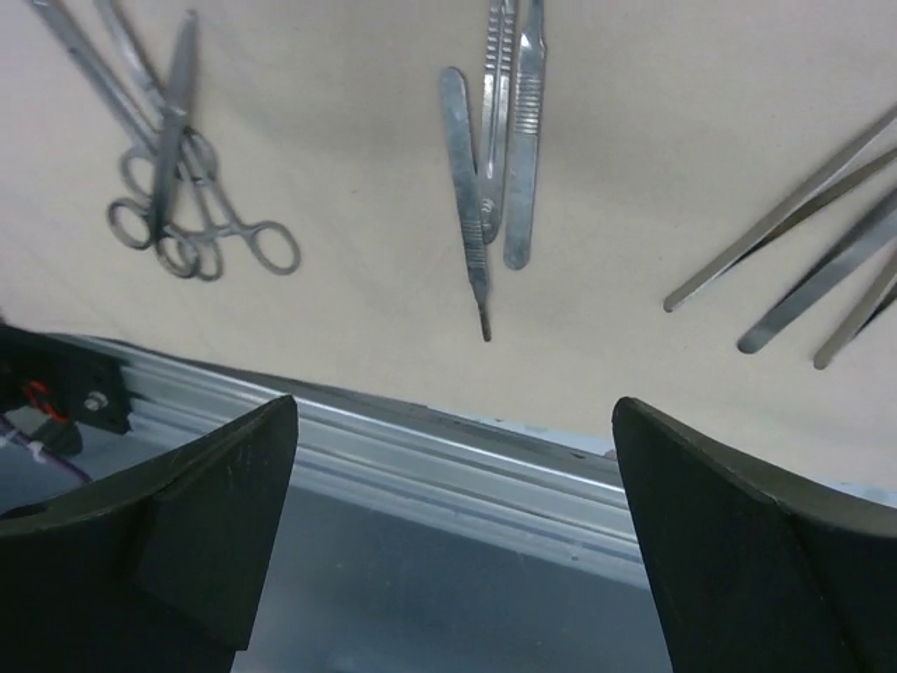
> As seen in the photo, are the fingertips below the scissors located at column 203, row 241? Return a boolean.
True
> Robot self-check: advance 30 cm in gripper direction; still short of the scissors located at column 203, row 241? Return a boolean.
False
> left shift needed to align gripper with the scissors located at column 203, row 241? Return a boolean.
True
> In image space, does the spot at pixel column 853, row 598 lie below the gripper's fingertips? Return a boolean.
True
